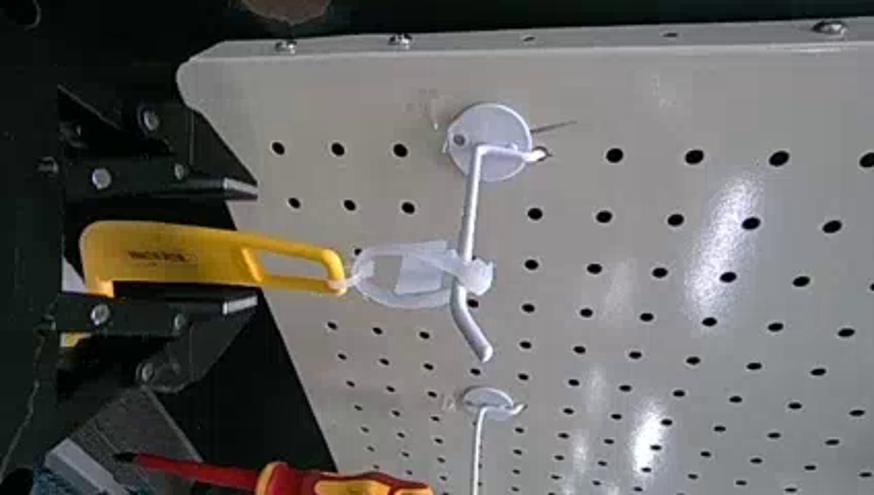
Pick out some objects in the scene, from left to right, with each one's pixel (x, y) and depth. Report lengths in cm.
white zip tie: [475, 275], 11.5 cm
white metal hook: [485, 403], 28.5 cm
white metal hook: [489, 141], 17.6 cm
white metal pegboard: [681, 298], 21.0 cm

